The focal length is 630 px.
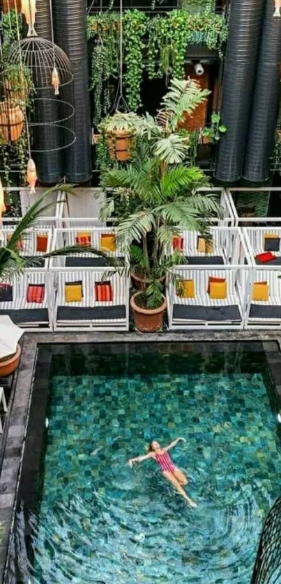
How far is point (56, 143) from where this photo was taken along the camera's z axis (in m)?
12.6

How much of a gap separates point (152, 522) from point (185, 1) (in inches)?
371

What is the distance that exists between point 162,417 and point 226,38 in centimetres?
727

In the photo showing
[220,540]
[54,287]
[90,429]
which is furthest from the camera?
[54,287]

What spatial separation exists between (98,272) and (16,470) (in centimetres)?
453

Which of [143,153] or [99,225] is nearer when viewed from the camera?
[143,153]

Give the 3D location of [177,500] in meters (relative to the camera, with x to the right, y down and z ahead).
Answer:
(0.51, 2.86, 8.68)

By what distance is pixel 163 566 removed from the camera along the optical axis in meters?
7.89

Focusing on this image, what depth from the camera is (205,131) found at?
1279 cm

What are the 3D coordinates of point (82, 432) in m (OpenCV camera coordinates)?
(-0.89, 2.18, 9.76)

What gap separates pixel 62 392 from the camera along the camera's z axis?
1051cm

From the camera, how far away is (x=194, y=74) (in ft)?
44.0

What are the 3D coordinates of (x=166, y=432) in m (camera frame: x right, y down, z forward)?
(0.41, 2.17, 9.74)

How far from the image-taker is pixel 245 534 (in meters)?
8.21

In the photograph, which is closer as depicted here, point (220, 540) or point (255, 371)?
point (220, 540)

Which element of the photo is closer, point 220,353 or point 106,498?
point 106,498

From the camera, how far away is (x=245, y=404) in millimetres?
10305

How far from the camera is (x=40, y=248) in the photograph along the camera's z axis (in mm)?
13188

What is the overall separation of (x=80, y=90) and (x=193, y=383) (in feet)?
19.5

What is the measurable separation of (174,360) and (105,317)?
4.99 feet

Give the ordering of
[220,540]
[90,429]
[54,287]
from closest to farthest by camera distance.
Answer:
[220,540], [90,429], [54,287]

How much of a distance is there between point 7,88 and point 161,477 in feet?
22.1

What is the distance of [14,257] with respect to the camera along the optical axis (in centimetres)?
913
